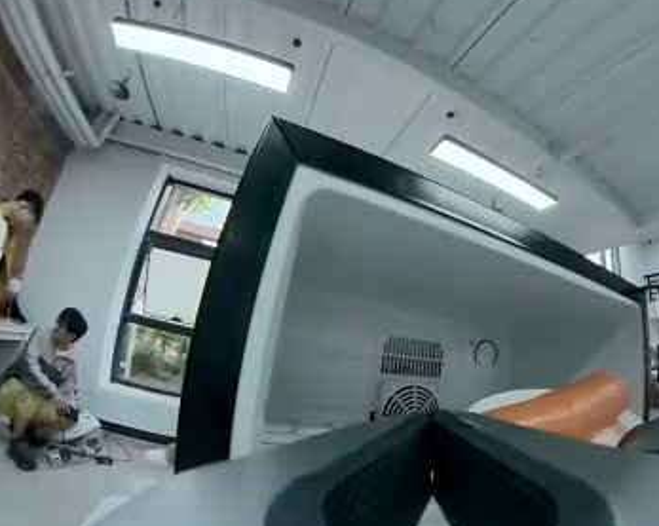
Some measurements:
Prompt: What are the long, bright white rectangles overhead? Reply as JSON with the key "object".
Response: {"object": "ceiling lights"}

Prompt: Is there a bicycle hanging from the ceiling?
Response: No, there isn't one.

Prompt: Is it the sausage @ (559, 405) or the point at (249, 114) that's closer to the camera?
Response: the sausage @ (559, 405)

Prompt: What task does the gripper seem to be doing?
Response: Handling food at a white-lined appliance

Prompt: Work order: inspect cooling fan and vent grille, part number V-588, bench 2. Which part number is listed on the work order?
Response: V-588

